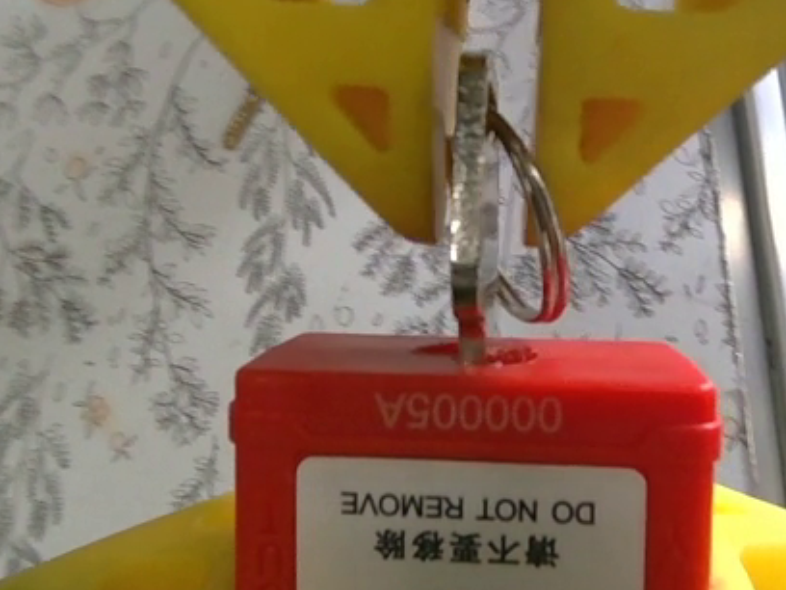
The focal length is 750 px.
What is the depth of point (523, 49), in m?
0.27
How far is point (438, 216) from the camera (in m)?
0.07
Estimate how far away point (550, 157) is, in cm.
6.4
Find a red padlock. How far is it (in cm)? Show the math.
Pixel: (482, 531)
Edges: (237, 517), (709, 517)
Apparent size = 709 - 237 = 472 px
Physical size ≈ 3.6 cm
Distance from the camera = focal length · physical size / apparent size = 750 · 3.6 / 472 = 5.7 cm
